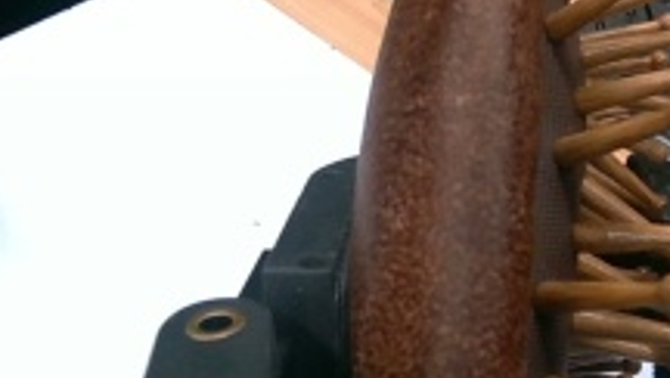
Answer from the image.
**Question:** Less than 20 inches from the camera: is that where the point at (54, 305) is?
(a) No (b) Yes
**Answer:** b

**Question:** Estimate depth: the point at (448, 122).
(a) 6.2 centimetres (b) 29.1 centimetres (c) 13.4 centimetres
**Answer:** a

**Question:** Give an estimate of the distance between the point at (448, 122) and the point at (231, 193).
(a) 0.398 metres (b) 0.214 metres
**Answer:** a

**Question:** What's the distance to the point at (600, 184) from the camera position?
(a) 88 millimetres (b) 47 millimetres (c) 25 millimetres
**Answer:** a

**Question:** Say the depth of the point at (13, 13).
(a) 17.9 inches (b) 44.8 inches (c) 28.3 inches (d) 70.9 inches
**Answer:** b

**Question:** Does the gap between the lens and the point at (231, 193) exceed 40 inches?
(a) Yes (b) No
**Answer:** b

